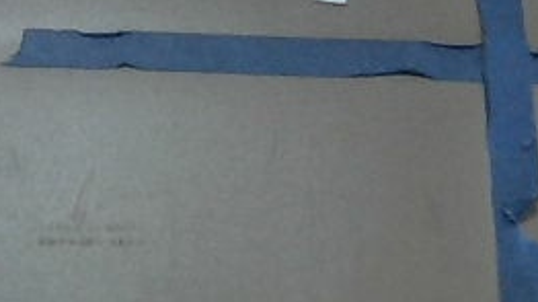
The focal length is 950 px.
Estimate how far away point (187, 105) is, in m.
0.196
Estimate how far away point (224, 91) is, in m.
0.198
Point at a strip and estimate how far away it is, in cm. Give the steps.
Position in the image: (48, 50)
Opposite edges: (22, 47), (479, 63)
Apparent span = √((479 - 22)² + (63 - 47)²) = 457 px
True span ≈ 9.8 cm
Distance from the camera = focal length × true span / apparent span = 950 × 9.8 / 457 = 20.4 cm
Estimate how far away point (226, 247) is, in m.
0.180
